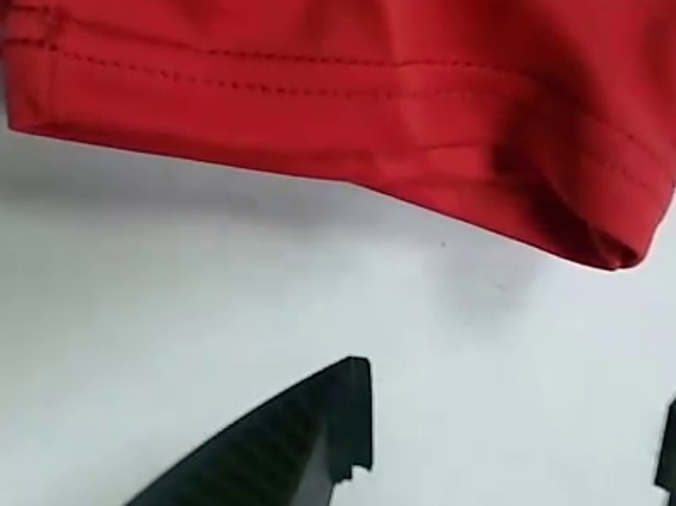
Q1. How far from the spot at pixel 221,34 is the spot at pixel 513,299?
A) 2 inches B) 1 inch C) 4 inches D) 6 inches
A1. C

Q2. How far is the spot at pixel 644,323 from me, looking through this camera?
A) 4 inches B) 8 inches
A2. B

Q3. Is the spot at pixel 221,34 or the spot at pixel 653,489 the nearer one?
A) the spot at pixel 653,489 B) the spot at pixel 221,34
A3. B

